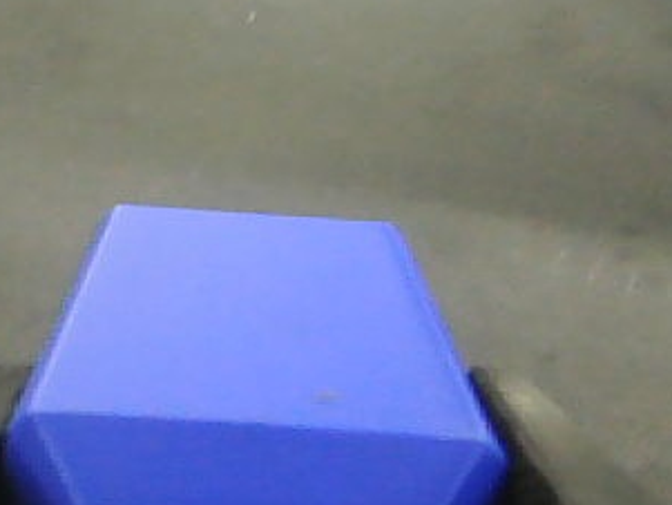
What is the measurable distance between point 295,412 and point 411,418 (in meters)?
0.013

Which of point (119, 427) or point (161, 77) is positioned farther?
point (161, 77)

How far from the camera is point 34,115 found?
69.0cm

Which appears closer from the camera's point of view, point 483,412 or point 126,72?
point 483,412

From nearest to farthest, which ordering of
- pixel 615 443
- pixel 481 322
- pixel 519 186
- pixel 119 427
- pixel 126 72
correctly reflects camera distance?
pixel 119 427, pixel 615 443, pixel 481 322, pixel 519 186, pixel 126 72

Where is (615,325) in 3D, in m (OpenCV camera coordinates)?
(0.139, 0.036, 0.571)

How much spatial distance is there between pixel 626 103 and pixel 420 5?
0.218 metres

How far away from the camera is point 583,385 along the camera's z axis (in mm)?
524

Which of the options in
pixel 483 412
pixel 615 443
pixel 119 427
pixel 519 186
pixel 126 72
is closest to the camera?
pixel 119 427

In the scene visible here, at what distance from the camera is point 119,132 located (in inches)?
28.82

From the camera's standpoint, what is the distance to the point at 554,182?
69.9 cm

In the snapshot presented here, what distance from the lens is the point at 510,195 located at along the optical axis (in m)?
0.677

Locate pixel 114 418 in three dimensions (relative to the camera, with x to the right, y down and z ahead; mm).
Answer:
(-19, 15, 98)

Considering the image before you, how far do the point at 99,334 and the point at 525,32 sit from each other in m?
0.871

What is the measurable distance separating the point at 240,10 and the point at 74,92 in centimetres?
22.1

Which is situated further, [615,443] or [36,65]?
[36,65]

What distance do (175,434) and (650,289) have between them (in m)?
0.539

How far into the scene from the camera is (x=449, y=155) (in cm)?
71.3

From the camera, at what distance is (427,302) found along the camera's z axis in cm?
11.7

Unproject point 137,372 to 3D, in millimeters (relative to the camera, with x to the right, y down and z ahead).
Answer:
(-18, 11, 100)

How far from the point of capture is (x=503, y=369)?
52.5 centimetres

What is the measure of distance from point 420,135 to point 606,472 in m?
0.641

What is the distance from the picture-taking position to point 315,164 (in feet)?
2.245
